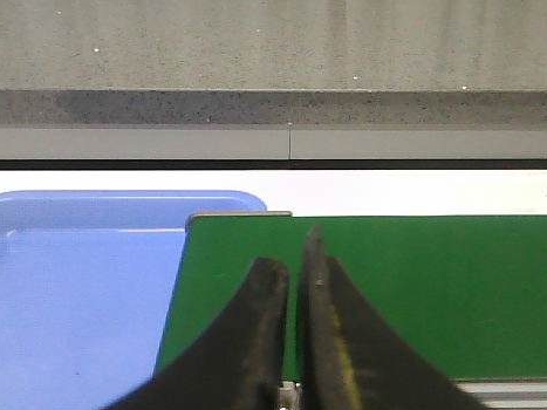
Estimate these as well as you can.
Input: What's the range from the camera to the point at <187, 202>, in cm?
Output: 52.4 centimeters
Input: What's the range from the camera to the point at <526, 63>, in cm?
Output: 62.7 centimeters
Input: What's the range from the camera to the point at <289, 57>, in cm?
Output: 64.8 centimeters
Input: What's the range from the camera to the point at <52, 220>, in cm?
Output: 53.2 centimeters
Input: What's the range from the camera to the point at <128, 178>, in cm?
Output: 61.5 centimeters
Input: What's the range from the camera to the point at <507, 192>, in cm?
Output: 58.2 centimeters
